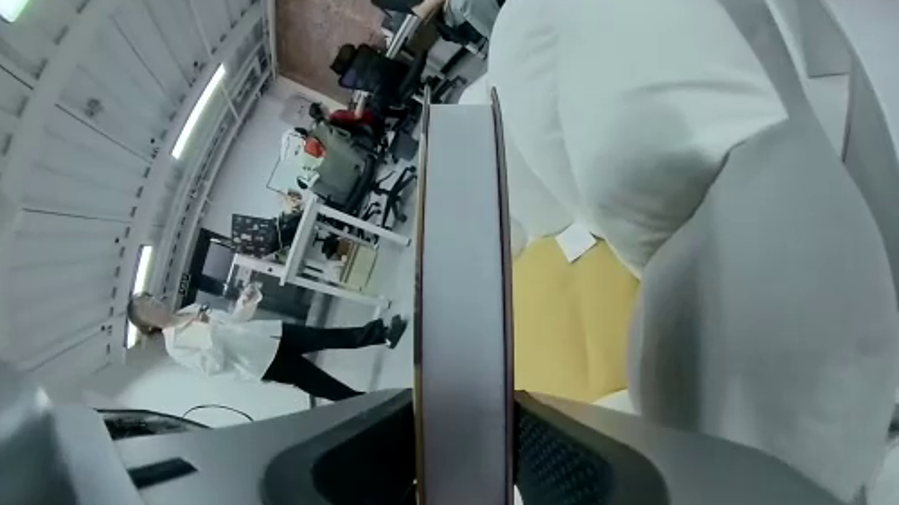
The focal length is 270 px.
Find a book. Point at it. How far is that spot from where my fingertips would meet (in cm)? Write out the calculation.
Where the fingertips would meet: at (451, 389), depth ≈ 10.7 cm
Book: at (462, 252), depth ≈ 9.2 cm
Ahead = object depth - fingertip depth = 9.2 - 10.7 = -1.5 cm
Right of the fingertips ≈ 0.5 cm
Down from the fingertips ≈ -5.6 cm
Straight-line distance = √(ahead² + right² + down²) = √((-1.5)² + 0.5² + (-5.6)²) = 5.8 cm
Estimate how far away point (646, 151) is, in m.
0.162
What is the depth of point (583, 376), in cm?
39.0
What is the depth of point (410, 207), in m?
2.349
